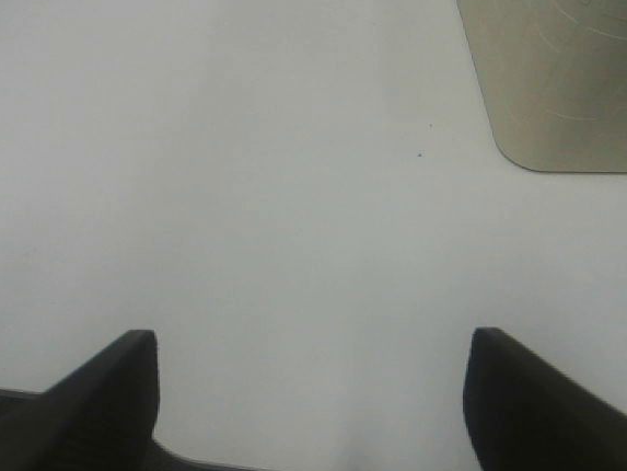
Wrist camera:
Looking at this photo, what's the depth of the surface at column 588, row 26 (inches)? 12.0 inches
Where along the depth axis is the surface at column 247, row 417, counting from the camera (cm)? 31.5 centimeters
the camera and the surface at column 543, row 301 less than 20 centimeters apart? No
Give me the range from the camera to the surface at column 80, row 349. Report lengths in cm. 32.9 centimeters
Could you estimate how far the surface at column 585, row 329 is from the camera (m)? 0.352 meters
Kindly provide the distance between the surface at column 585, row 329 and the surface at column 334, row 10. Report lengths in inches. 13.4 inches
